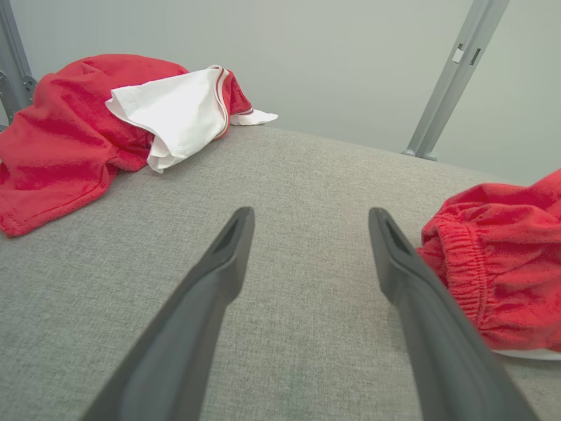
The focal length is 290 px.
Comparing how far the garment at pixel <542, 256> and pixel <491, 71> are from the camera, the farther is pixel <491, 71>.
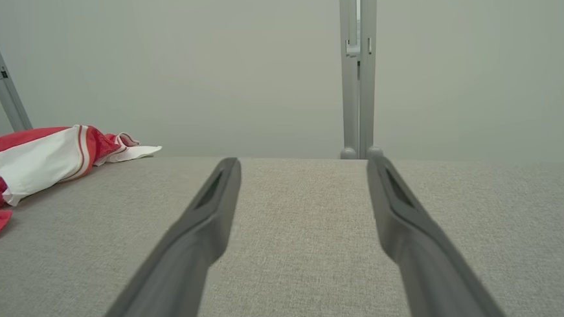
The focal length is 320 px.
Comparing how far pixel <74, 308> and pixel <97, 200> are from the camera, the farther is pixel <97, 200>.
